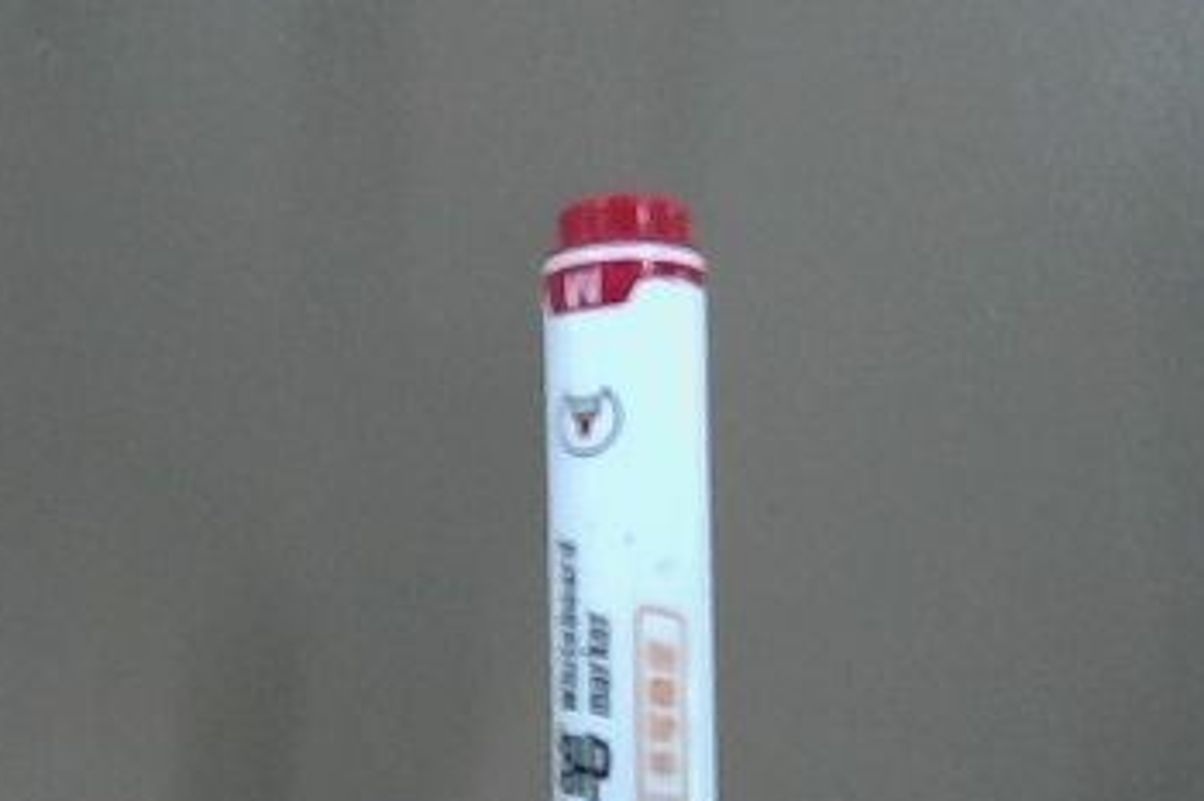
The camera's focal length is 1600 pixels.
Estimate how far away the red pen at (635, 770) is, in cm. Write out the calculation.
Real span ≈ 1.4 cm
Endpoints: (554, 772), (715, 769)
Span in the image = √((715 − 554)² + (772 − 769)²) = 161 px
Distance from the camera = focal length × real span / span in the image = 1600 × 1.4 / 161 = 13.9 cm
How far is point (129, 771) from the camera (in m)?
0.24
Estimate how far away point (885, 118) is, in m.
0.25
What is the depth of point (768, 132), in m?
0.25
